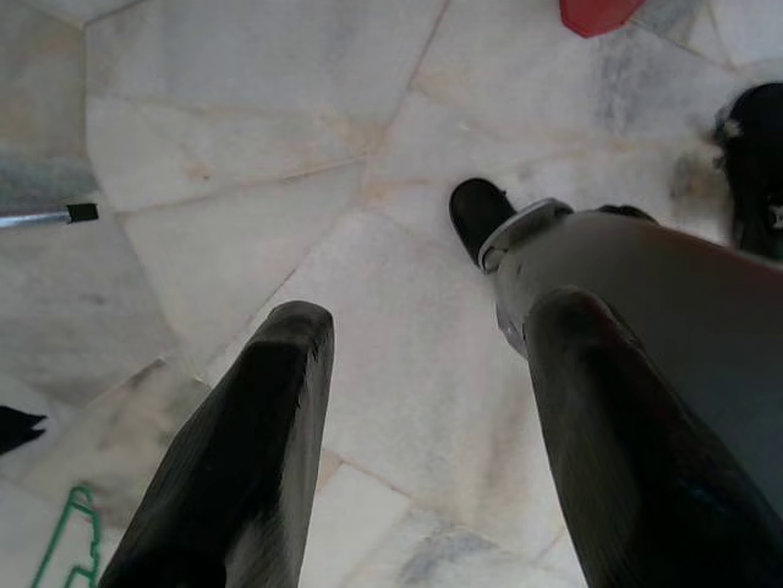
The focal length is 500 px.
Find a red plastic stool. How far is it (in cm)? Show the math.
Pixel: (591, 18)
Edges: (562, 18), (628, 18)
Span in pixels = 628 - 562 = 66 px
Physical span ≈ 6.9 cm
Depth = focal length × physical span / span in pixels = 500 × 6.9 / 66 = 52.3 cm
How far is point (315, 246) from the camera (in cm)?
62.7
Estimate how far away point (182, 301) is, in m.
0.655
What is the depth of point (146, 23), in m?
0.598
